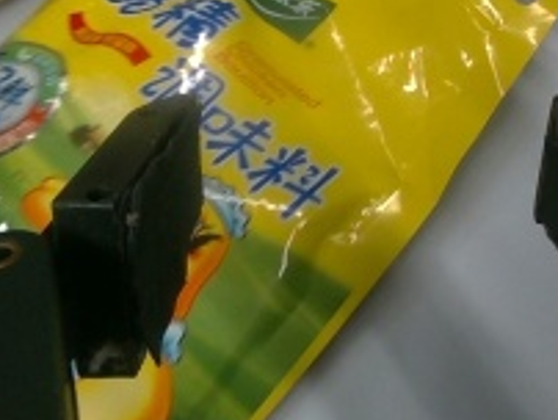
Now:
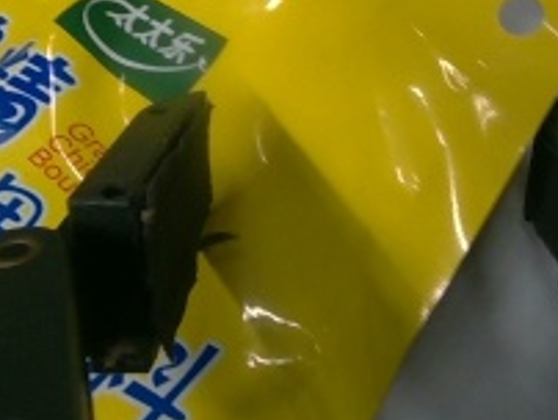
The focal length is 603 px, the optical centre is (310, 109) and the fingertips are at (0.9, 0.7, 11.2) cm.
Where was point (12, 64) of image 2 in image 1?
[197, 3]
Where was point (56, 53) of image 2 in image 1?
out of view
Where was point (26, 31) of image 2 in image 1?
out of view
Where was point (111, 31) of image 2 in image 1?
out of view
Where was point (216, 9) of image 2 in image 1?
out of view
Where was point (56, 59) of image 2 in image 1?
[227, 2]
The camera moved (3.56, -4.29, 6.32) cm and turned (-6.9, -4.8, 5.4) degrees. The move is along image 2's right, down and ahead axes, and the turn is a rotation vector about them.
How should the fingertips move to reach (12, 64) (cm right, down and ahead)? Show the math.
Same point in image 1: (197, 3)
Lens distortion: small
Corrected for the turn = (197, 3) rotated by (6.9, 4.8, -5.4) degrees = (233, -63)
Shift in x = 233 - 12 = 221 px
Pixels from centre = 233 - 310 = -77 px
Depth = (focal length * move right - pixels from centre * move ahead) / shift = (603 * 3.56 - (-77) * 6.32) / 221 = (2146.68 - (-486.64)) / 221 = 2633.32 / 221 = 11.9 cm
Right of the camera = (x - centre x) * depth / focal length = (12 - 310) * 11.9 / 603 = -5.9 cm
Down from the camera = (y - centre y) * depth / focal length = (64 - 109) * 11.9 / 603 = -0.9 cm
From the fingertips = (right, down, depth) - fingertips = (-5.9, -0.9, 11.9) - (0.9, 0.7, 11.2) = (-6.8, -1.6, 0.7) cm
If I closed now, would that point be between the fingertips? no
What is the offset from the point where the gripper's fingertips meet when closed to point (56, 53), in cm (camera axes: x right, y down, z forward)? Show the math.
Same point in image 1: out of view, so can't triangulate
Depth: about 12.0 cm
Right of the camera = (x - centre x) * depth / focal length = (56 - 310) * 12.0 / 603 = -5.1 cm
Down from the camera = (y - centre y) * depth / focal length = (53 - 109) * 12.0 / 603 = -1.1 cm
From the fingertips = (right, down, depth) - fingertips = (-5.1, -1.1, 12.0) - (0.9, 0.7, 11.2) = (-6.0, -1.8, 0.8) cm
If I closed now, would that point be between the fingertips? no
